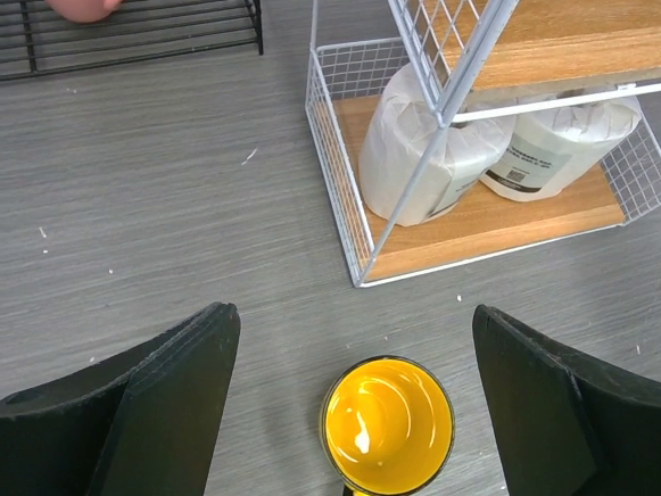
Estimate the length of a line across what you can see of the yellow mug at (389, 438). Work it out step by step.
Actual size ≈ 8.6 cm
Endpoints: (373, 357), (401, 495)
Size in the image = √((401 − 373)² + (495 − 357)²) = 141 px
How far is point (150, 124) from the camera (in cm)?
42.0
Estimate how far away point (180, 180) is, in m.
0.407
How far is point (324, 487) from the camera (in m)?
0.345
